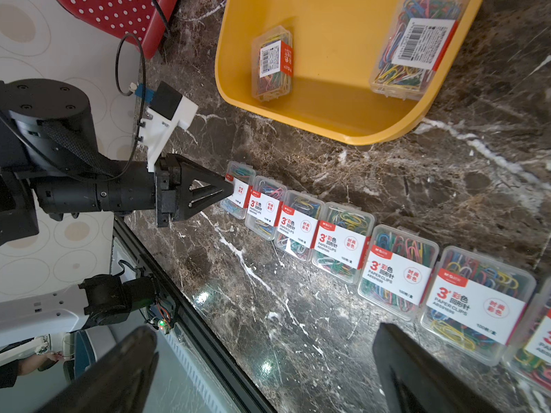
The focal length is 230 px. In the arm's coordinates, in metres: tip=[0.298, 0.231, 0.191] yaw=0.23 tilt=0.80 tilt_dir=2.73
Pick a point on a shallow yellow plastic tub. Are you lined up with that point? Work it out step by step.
Shallow yellow plastic tub: pixel (332, 105)
Going straight down, the gripper lands at: (372, 262)
Error right in the picture ≈ -0.050 m
Error up in the picture ≈ 0.152 m
Picture right, in the arm's axes = (cos(yaw), sin(yaw)) = (cos(0.23), sin(0.23)) = (0.974, 0.228)
Picture up, in the arm's axes = (-sin(yaw), cos(yaw)) = (-0.228, 0.974)
Move = error right * picture right + error up * picture up = -0.050 * (0.974, 0.228) + 0.152 * (-0.228, 0.974) = (-0.083, 0.137) m
Target = tip + move = (0.298, 0.231) + (-0.083, 0.137) = (0.215, 0.368) m
Length of the move = sqrt((-0.083)^2 + 0.137^2) = 0.160 m
Lined up (within 0.02 m)? 0.160 >= 0.02, so no
